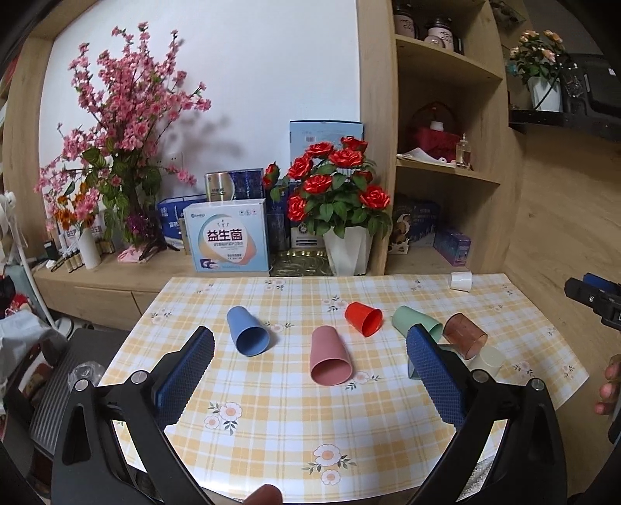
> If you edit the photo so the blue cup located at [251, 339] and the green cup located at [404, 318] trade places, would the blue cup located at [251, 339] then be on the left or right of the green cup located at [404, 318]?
right
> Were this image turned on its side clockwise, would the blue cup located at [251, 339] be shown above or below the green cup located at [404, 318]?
above
